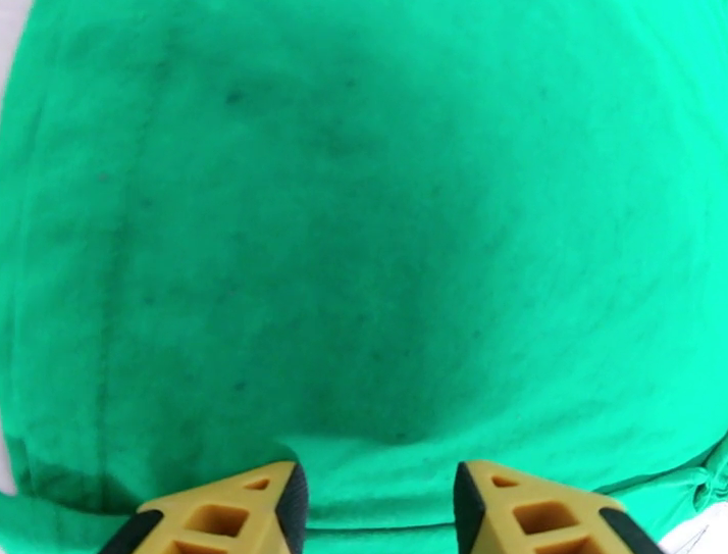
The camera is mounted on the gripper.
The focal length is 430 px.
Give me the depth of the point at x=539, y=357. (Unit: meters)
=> approximately 0.105 meters
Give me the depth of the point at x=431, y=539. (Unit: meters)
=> approximately 0.111 meters
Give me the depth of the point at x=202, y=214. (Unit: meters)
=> approximately 0.069 meters
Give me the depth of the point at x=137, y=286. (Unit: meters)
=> approximately 0.068 meters
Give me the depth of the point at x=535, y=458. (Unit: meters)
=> approximately 0.117 meters
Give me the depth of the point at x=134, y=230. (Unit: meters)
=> approximately 0.066 meters
